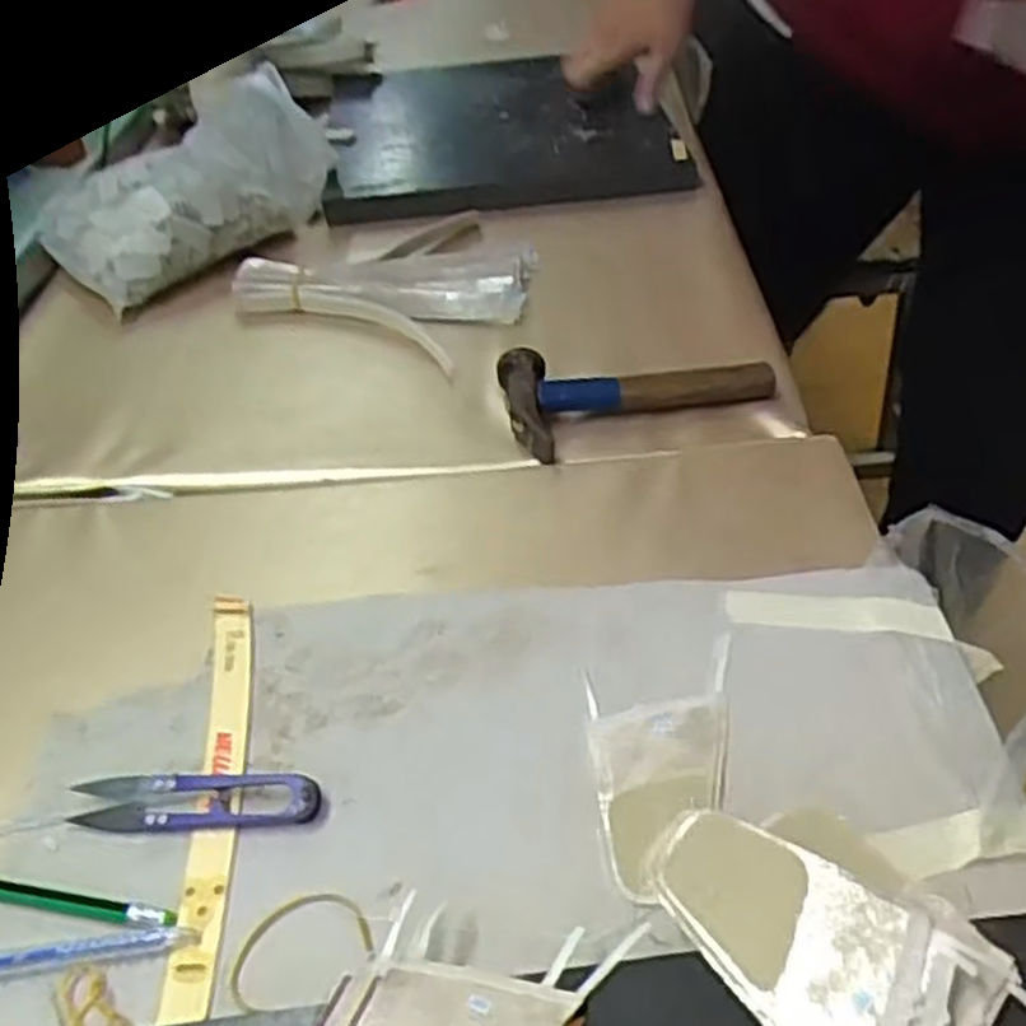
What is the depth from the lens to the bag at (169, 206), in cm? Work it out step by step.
Edges: (72, 279), (313, 119)
Physical span across the line of sight ≈ 21.7 cm
Span in the image = sqrt((313 - 72)^2 + (279 - 119)^2) = 289 px
Focal length ≈ 1020 px
Depth = focal length * physical span / span in the image = 1020 * 21.7 / 289 = 76.6 cm
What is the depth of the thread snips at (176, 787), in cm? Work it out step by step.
Edges: (72, 816), (320, 813)
Physical span across the line of sight ≈ 10.0 cm
Span in the image = sqrt((320 - 72)^2 + (816 - 813)^2) = 248 px
Depth = focal length * physical span / span in the image = 1020 * 10.0 / 248 = 41.1 cm
